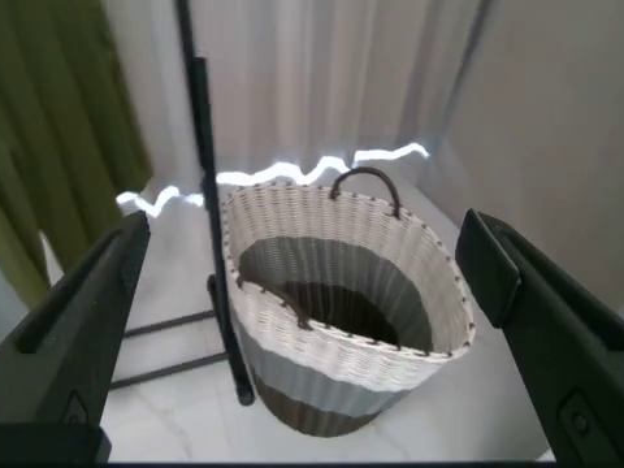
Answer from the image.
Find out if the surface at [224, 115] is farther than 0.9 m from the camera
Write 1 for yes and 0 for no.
1
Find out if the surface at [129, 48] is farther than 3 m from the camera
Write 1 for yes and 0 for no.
0
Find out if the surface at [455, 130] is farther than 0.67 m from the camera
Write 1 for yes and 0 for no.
1
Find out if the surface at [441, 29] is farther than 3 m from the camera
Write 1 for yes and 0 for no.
0
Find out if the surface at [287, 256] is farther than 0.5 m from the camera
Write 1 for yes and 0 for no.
1
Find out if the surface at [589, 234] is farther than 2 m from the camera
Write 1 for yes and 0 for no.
0
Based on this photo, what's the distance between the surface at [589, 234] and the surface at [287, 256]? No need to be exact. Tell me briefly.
The 3D distance between the surface at [589, 234] and the surface at [287, 256] comes to 0.80 m.
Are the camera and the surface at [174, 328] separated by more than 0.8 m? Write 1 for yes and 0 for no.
1
